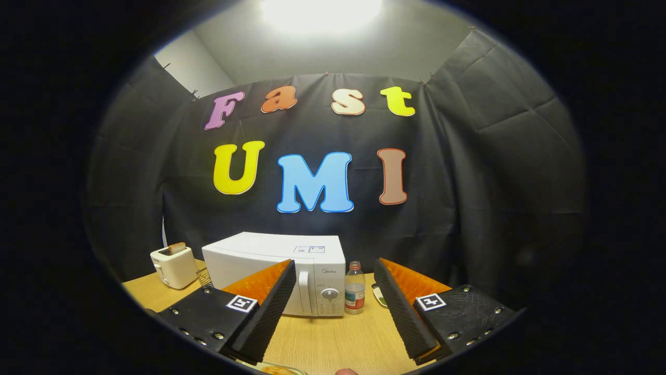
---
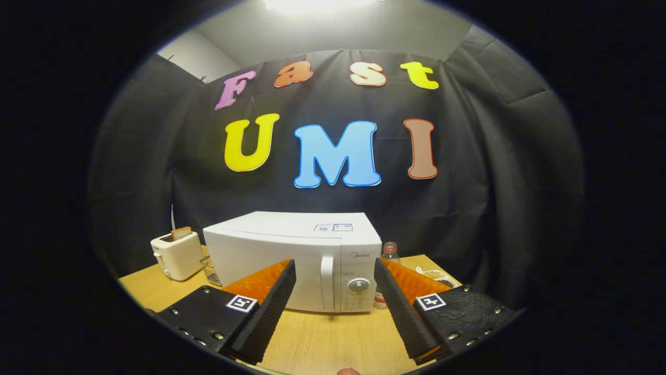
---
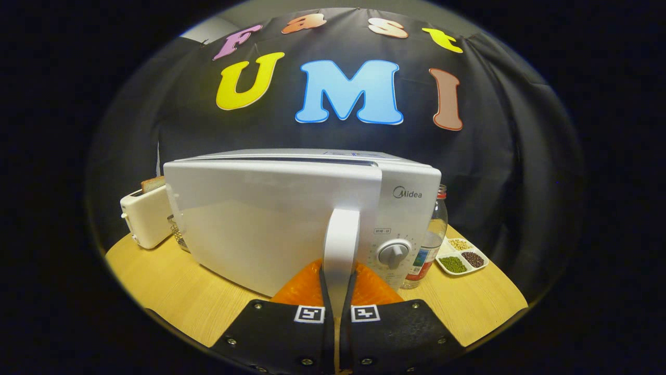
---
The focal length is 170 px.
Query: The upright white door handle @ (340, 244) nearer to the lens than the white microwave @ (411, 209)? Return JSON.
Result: {"estimate": true}
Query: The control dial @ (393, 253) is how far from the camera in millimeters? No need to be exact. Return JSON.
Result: {"estimate_mm": 175}
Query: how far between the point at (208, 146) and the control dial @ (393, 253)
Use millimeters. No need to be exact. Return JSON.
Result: {"estimate_mm": 757}
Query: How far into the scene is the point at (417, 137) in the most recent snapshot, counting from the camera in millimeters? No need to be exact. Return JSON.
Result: {"estimate_mm": 484}
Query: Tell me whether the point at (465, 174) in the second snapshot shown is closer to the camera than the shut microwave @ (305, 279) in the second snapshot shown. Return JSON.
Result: {"estimate": false}
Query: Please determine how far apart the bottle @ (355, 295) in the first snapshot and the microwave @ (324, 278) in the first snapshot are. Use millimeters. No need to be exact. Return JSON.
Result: {"estimate_mm": 116}
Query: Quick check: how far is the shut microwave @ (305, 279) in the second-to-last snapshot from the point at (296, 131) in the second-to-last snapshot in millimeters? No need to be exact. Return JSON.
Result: {"estimate_mm": 637}
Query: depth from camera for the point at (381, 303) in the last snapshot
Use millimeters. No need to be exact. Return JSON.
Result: {"estimate_mm": 75}
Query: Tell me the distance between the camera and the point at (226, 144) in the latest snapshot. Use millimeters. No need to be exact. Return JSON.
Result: {"estimate_mm": 529}
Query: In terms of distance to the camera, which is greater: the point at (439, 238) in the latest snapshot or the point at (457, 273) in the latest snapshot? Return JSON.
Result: {"estimate": "point at (457, 273) in the latest snapshot"}
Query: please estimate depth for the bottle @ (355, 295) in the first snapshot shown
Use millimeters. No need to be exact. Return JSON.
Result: {"estimate_mm": 373}
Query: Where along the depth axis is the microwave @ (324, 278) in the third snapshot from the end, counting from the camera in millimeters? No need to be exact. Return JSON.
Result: {"estimate_mm": 344}
